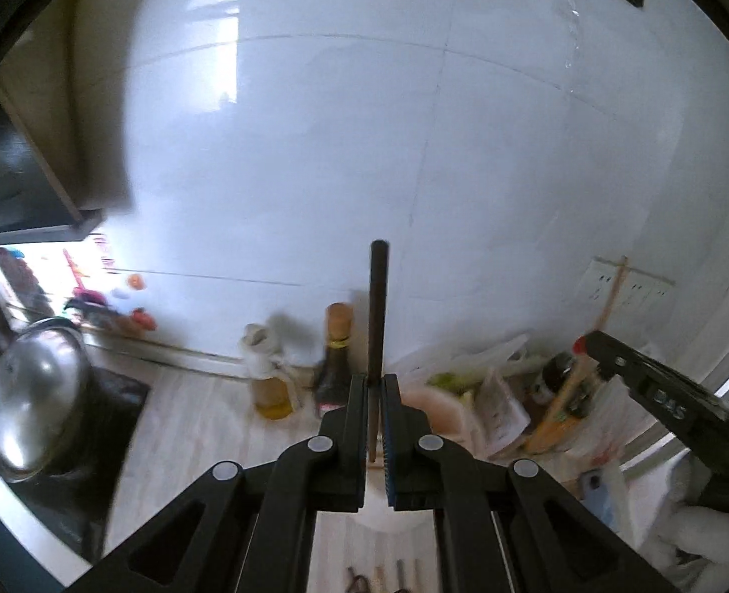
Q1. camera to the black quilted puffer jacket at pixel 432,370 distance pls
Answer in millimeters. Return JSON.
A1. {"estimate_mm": null}

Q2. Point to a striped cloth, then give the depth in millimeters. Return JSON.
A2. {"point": null, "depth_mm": null}

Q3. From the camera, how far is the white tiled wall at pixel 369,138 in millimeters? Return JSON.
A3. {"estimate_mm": 263}

